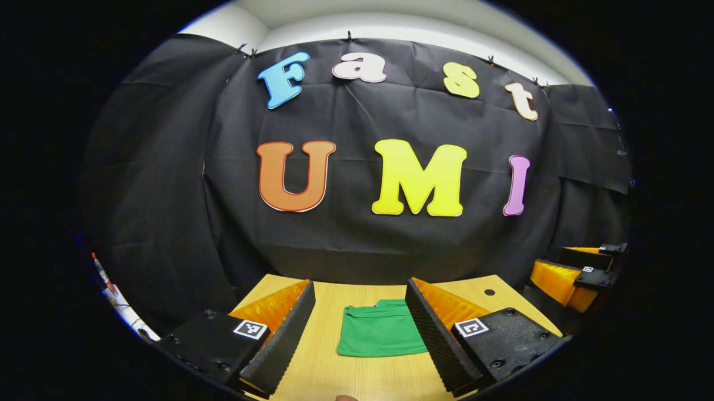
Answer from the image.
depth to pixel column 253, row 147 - 63.8cm
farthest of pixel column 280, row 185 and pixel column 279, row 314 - pixel column 280, row 185
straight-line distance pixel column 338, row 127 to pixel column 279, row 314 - 66.4cm
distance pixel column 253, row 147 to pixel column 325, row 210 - 40.9cm
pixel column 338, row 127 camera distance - 63.2cm
